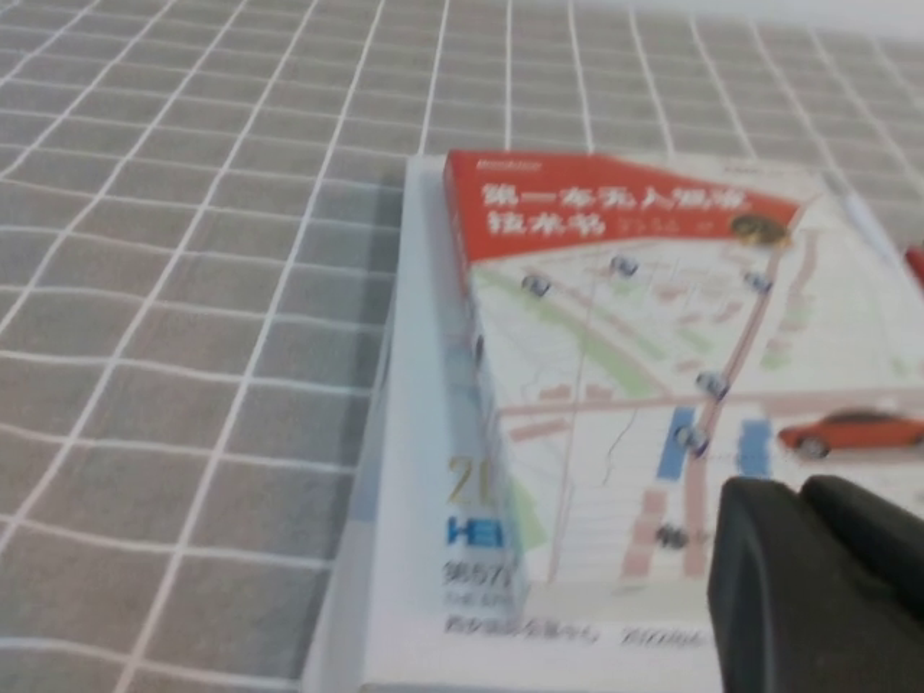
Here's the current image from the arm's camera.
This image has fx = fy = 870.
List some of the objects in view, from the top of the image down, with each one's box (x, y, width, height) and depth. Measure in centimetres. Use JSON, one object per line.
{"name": "red object", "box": [445, 152, 355, 112], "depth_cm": 36.9}
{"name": "white box", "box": [303, 157, 419, 536], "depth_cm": 23.5}
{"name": "red object", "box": [905, 247, 19, 42], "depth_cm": 41.7}
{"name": "white box", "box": [302, 300, 92, 393], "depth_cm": 23.2}
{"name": "red object", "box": [778, 410, 146, 48], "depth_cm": 27.9}

